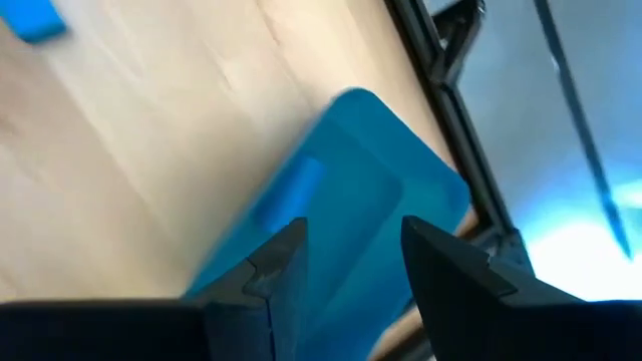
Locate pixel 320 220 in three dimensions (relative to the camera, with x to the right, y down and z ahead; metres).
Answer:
(0.001, 0.034, 0.274)

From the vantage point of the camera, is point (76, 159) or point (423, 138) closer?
point (76, 159)

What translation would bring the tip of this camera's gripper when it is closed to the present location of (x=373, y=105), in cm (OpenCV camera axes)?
(2.6, -6.9, 11.2)

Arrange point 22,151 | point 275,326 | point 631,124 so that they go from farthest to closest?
point 631,124 → point 22,151 → point 275,326

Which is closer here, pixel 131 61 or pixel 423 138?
pixel 131 61

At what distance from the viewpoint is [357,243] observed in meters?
0.28

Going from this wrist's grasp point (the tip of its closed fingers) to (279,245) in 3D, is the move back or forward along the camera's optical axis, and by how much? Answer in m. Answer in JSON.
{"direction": "back", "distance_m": 0.026}

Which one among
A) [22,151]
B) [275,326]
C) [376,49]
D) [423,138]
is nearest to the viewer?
[275,326]

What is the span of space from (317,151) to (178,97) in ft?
0.36

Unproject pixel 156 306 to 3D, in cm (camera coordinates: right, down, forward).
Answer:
(-1.8, 1.4, 3.5)

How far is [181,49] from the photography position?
230 millimetres

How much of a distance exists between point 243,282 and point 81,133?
0.21 meters

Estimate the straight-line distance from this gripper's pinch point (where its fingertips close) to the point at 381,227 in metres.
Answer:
0.19

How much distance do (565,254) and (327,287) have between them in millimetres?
393

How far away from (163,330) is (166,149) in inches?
8.71

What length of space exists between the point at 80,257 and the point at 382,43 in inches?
11.04

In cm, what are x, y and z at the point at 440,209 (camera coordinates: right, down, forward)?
(9.3, 2.2, 24.9)

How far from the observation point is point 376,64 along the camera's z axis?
27.6 centimetres

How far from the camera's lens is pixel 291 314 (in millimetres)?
81

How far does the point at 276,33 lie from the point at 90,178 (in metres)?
0.17

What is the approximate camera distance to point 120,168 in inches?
8.88

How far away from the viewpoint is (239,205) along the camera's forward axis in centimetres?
25.2

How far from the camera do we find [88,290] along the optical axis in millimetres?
226

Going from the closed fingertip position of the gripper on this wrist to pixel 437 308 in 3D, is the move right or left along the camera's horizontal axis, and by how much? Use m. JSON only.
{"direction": "right", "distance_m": 0.019}

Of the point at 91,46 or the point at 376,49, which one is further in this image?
the point at 376,49

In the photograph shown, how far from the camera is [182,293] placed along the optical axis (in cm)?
24.6

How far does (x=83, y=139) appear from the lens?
217 mm
